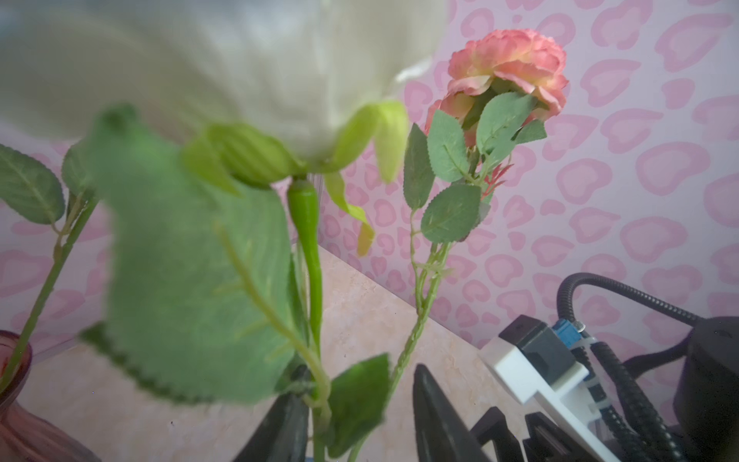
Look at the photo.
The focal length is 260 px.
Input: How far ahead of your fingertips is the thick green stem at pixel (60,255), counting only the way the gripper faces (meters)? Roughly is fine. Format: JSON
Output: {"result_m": 0.09}
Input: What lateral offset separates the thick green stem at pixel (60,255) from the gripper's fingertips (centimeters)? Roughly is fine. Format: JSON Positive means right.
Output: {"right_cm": -21}
